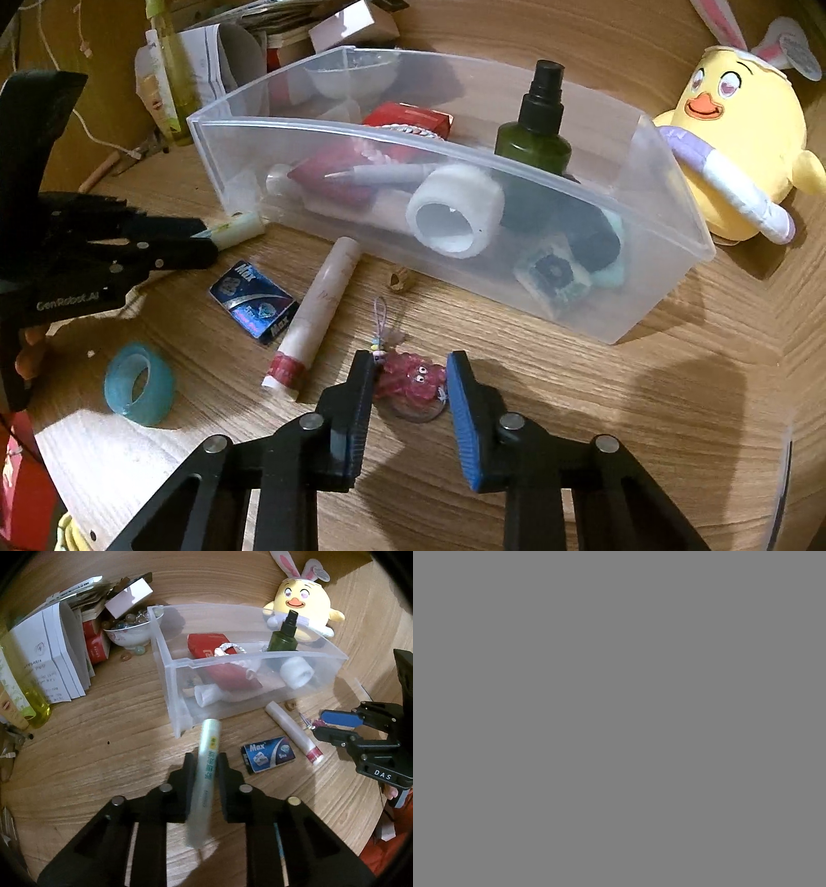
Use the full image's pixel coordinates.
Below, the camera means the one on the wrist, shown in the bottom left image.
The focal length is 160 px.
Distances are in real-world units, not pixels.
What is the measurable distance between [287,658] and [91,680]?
250 mm

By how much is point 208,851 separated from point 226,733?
0.350ft

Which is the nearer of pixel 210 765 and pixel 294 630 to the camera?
pixel 210 765

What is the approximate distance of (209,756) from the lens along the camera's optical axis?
4.68 inches

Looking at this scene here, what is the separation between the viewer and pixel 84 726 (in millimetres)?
141

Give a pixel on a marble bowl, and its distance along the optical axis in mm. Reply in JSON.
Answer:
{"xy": [129, 630], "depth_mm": 185}

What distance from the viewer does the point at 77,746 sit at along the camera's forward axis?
12.5 centimetres

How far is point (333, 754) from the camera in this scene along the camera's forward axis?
0.139 m

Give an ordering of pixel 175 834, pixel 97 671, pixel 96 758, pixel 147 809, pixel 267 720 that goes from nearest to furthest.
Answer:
pixel 147 809 < pixel 175 834 < pixel 96 758 < pixel 267 720 < pixel 97 671

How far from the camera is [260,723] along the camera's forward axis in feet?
0.529

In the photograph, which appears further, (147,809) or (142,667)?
(142,667)

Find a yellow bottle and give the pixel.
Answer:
(25, 683)

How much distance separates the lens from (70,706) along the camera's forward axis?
0.155 metres

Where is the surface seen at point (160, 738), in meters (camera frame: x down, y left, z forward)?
(0.019, 0.042, 0.142)

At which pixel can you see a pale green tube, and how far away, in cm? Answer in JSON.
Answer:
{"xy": [207, 757], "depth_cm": 11.8}

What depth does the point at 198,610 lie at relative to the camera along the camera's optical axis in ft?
0.633

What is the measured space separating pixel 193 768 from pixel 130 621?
0.219 metres

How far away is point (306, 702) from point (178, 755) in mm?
181

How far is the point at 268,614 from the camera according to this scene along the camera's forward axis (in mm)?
234

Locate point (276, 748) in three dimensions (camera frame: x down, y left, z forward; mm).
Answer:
(28, -64, 134)
